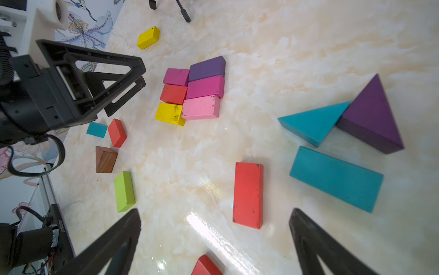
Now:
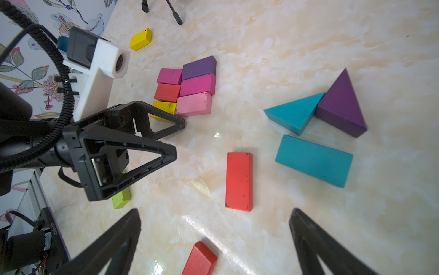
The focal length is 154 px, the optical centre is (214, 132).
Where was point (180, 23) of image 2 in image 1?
[188, 21]
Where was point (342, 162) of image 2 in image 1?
[369, 183]
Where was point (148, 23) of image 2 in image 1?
[155, 20]
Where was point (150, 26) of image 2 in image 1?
[158, 23]
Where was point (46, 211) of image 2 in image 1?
[55, 208]
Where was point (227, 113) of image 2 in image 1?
[236, 119]
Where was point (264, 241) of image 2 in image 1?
[275, 263]
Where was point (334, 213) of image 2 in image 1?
[358, 239]
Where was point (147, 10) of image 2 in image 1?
[154, 7]
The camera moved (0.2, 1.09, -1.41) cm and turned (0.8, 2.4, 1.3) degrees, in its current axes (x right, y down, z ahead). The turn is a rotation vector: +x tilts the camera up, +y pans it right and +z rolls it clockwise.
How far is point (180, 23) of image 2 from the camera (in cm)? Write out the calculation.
Same point in image 1: (188, 21)
Lens distortion: small, but non-square pixels can throw off triangulation
Estimated depth ≈ 32.8 cm
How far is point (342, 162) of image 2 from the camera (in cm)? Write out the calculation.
Same point in image 1: (369, 183)
Lens distortion: small
Corrected for the turn = (369, 183) rotated by (-0.8, -2.4, -1.3) degrees = (358, 180)
Parallax in y = 180 - 162 = 18 px
Pixels from centre = 180 - 132 = 48 px
Depth = (focal length × move down - pixels from centre × move ahead) / parallax = (154 × 1.09 - 48 × (-1.41)) / 18 = (167.86 - (-67.68)) / 18 = 235.54 / 18 = 13.1 cm
